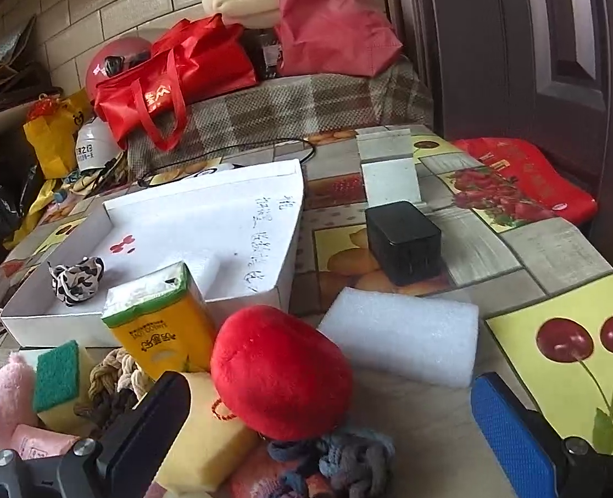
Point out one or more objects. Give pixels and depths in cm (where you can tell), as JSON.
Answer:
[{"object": "yellow sponge", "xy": [209, 437], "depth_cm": 13.2}, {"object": "blue-grey rope knot", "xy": [360, 463]}, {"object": "yellow tissue pack", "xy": [159, 322], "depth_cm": 15.6}, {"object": "green-and-yellow sponge", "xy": [57, 376], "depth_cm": 17.3}, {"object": "beige rope knot", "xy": [115, 376]}, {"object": "black box", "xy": [403, 242], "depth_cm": 22.1}]

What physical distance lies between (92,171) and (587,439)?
1102 mm

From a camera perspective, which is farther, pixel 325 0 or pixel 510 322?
pixel 325 0

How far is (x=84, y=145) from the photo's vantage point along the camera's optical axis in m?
0.804

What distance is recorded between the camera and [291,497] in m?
0.093

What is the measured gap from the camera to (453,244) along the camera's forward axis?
265 mm

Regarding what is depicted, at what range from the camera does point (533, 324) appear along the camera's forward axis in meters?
0.172

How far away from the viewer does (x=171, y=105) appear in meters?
0.667

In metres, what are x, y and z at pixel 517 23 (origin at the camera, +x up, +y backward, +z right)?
(0.504, -0.506, 0.439)

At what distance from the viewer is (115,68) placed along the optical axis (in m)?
0.717

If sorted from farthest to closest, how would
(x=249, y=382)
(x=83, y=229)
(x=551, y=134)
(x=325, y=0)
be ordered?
(x=325, y=0), (x=551, y=134), (x=83, y=229), (x=249, y=382)

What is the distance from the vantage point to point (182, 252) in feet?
1.081

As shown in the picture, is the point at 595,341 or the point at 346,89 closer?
the point at 595,341

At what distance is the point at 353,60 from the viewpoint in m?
0.608

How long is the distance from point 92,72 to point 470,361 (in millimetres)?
1088

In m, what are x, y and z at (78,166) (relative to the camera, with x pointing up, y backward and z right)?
(0.267, -0.849, -0.702)

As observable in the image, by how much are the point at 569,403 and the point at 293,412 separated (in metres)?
0.139

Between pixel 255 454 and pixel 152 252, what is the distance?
265 millimetres
